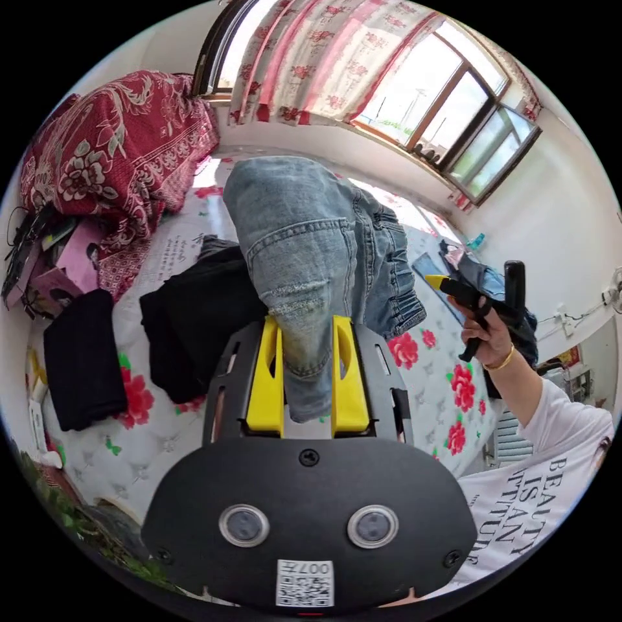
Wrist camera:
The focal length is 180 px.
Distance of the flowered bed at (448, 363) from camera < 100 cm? Yep.
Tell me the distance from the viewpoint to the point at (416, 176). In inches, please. 52.4 in.
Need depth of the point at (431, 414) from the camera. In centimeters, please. 49.5 cm.
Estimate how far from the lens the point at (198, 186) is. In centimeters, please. 63.0 cm.
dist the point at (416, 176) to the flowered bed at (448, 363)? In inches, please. 71.3 in.
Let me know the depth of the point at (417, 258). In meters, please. 0.881 m.
